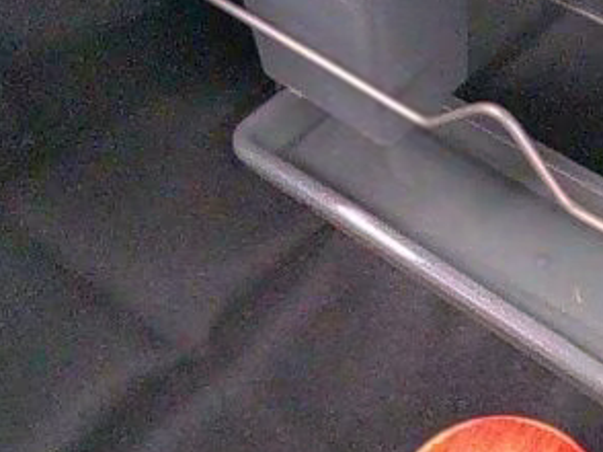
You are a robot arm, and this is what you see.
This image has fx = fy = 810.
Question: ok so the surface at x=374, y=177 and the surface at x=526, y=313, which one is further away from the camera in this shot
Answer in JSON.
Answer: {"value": "surface at x=374, y=177"}

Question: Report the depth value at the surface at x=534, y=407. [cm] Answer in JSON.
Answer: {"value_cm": 23.9}

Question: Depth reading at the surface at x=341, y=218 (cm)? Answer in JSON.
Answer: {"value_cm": 27.0}

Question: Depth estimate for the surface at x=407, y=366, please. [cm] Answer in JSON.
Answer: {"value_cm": 25.3}

